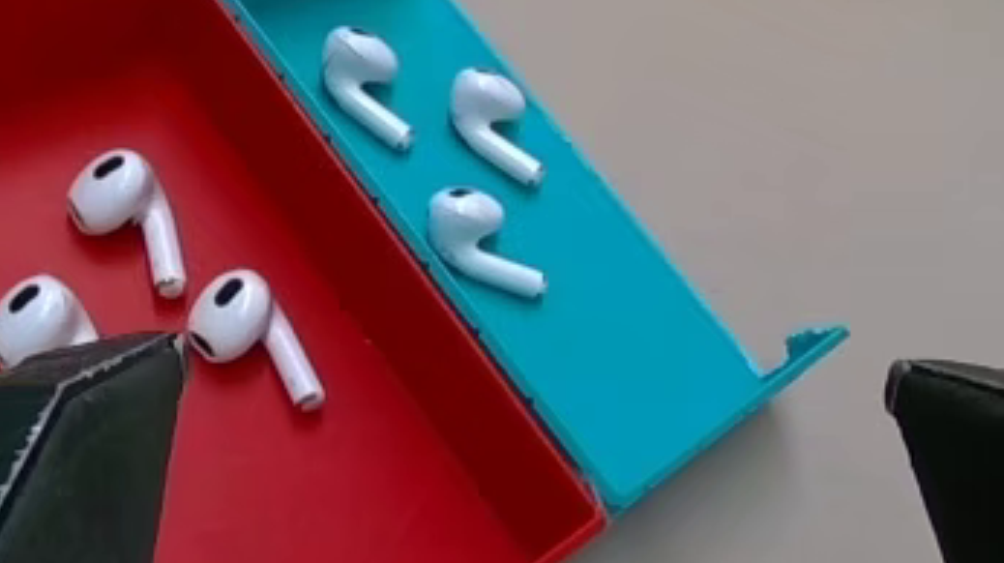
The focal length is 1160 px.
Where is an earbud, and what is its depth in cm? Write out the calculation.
Position in the image: (462, 216)
Endpoints: (444, 189), (508, 292)
Apparent size = √((508 − 444)² + (292 − 189)²) = 121 px
Physical size ≈ 2.6 cm
Distance = focal length × physical size / apparent size = 1160 × 2.6 / 121 = 24.9 cm
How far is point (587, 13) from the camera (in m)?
0.31
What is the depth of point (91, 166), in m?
0.22
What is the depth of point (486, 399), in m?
0.21
